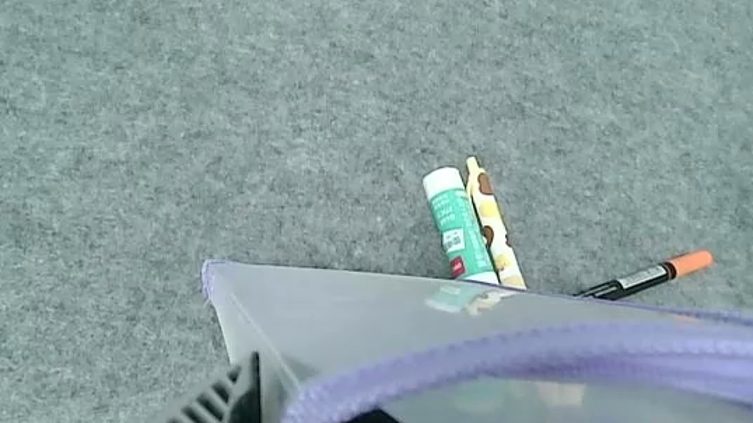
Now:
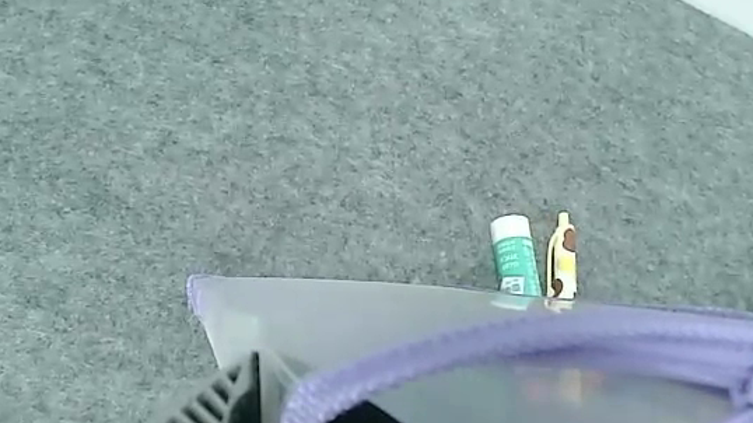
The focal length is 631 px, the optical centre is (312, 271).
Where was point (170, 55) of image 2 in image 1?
[70, 69]
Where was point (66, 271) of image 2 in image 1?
[1, 309]
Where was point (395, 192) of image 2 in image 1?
[322, 166]
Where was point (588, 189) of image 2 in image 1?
[514, 127]
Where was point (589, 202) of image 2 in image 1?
[518, 140]
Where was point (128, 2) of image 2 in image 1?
[17, 23]
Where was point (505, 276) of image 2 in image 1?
[445, 231]
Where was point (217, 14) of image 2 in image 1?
[112, 19]
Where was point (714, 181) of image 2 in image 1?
[637, 96]
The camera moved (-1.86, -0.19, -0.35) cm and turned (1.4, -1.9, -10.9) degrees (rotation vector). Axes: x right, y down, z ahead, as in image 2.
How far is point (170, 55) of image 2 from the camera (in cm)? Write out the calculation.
In image 1: (70, 69)
Lens distortion: small
With the camera's turn undone = (70, 69) rotated by (-1.4, 1.9, 10.9) degrees = (136, 49)
Parallax in x = 136 - 170 = -34 px
Pixels from centre = 136 - 312 = -176 px
Depth = (focal length * move right - pixels from centre * move ahead) / parallax = (631 * (-1.86) - (-176) * (-0.35)) / (-34) = (-1173.66 - 61.6) / (-34) = -1235.26 / (-34) = 36.3 cm
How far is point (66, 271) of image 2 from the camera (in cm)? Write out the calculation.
In image 1: (1, 309)
Lens distortion: small
With the camera's turn undone = (1, 309) rotated by (-1.4, 1.9, 10.9) degrees = (23, 267)
Parallax in x = 23 - 66 = -43 px
Pixels from centre = 23 - 312 = -289 px
Depth = (focal length * move right - pixels from centre * move ahead) / parallax = (631 * (-1.86) - (-289) * (-0.35)) / (-43) = (-1173.66 - 101.15) / (-43) = -1274.81 / (-43) = 29.6 cm
